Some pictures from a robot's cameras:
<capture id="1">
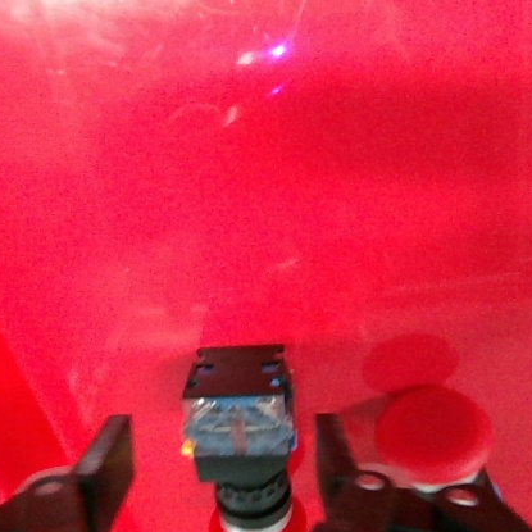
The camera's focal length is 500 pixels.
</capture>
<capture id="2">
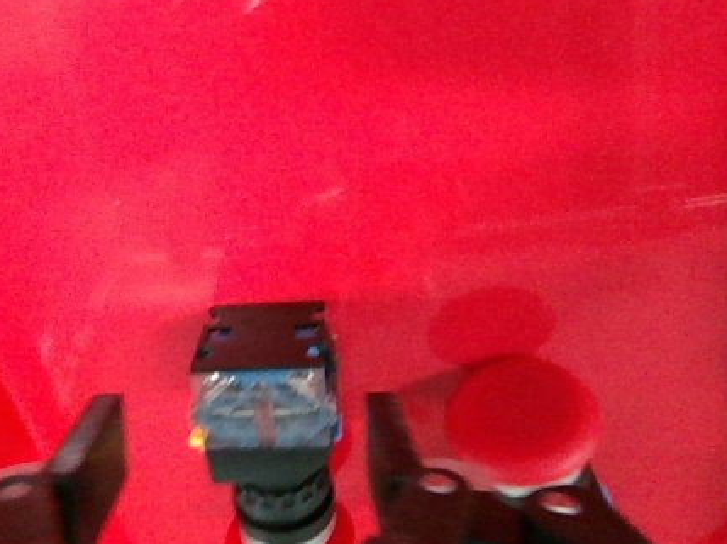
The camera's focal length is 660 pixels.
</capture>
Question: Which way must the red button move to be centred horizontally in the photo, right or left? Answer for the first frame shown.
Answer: Left

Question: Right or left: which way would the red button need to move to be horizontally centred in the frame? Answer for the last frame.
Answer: Left

